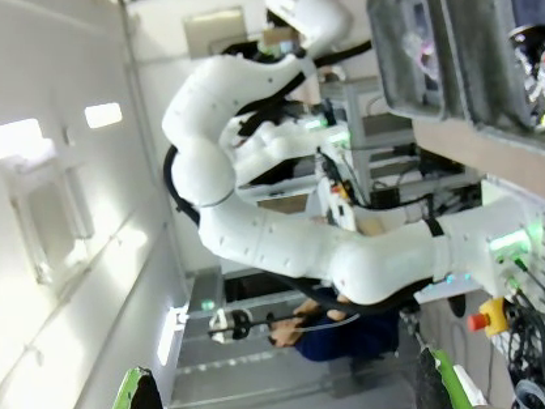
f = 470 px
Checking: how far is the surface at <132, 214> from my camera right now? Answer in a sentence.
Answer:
Seen from the camera, the surface at <132, 214> lies at a depth of 4.43 m.
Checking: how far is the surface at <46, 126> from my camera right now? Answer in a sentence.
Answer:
Seen from the camera, the surface at <46, 126> lies at a depth of 3.07 m.
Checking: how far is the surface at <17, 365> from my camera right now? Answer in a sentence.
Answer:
Seen from the camera, the surface at <17, 365> lies at a depth of 2.14 m.
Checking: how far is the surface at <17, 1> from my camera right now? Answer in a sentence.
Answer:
Seen from the camera, the surface at <17, 1> lies at a depth of 2.81 m.
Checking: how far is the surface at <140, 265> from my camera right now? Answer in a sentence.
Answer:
Seen from the camera, the surface at <140, 265> lies at a depth of 4.31 m.
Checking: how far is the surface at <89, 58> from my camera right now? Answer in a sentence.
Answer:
Seen from the camera, the surface at <89, 58> lies at a depth of 4.08 m.
